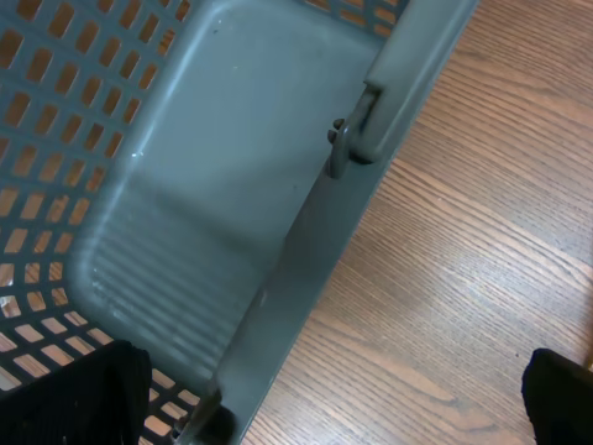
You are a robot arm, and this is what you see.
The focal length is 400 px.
In camera coordinates, the point at x=30, y=413 has a depth of 6.7 cm.
The real-world distance between the point at x=30, y=413 and the point at x=4, y=407 is approximately 0.4 cm.
The point at x=201, y=165 is at a depth of 40.0 cm.
